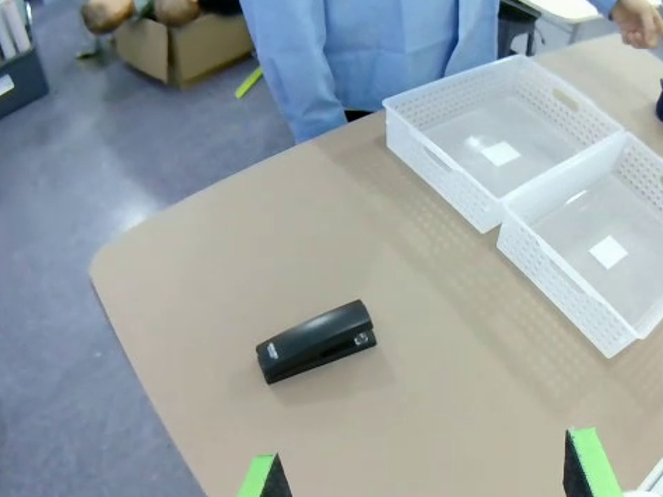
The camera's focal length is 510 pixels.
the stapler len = 114 millimeters
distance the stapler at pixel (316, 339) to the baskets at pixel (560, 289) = 273 millimeters
